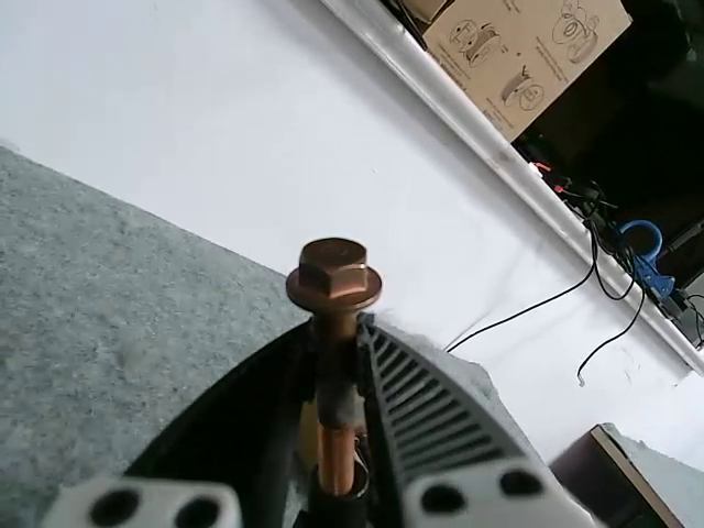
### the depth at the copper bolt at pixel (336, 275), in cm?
9.9 centimetres.

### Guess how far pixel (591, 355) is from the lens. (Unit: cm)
101.6 centimetres.

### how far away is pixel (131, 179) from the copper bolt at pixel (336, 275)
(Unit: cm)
39.0 centimetres.

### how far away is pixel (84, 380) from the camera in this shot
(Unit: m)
0.265 metres.

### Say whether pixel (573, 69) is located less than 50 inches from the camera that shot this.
Yes.

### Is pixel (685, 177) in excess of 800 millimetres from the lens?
Yes.

